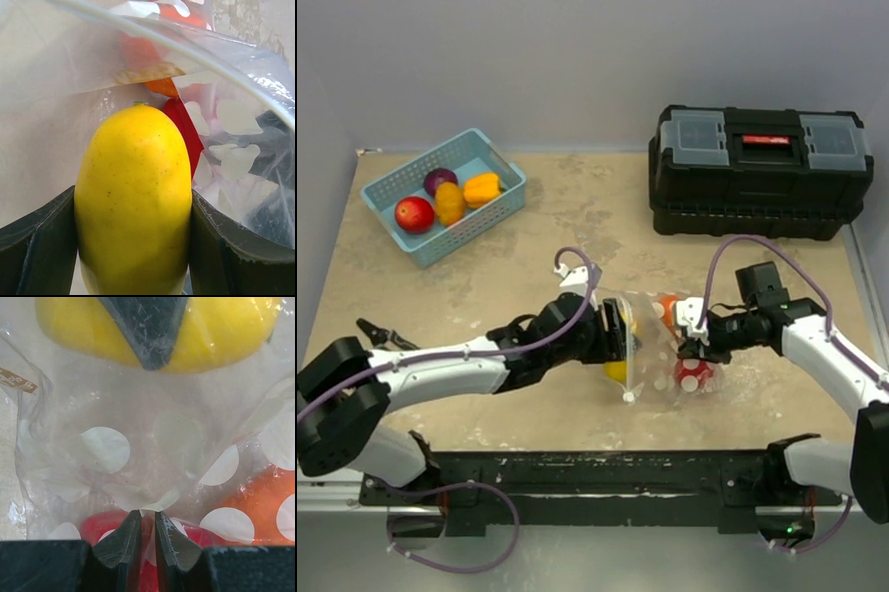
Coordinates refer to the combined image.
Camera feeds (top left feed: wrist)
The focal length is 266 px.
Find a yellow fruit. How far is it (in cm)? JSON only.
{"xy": [133, 184], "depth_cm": 10.1}
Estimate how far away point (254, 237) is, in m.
0.080
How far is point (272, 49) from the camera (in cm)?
41.6
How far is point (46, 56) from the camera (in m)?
0.205
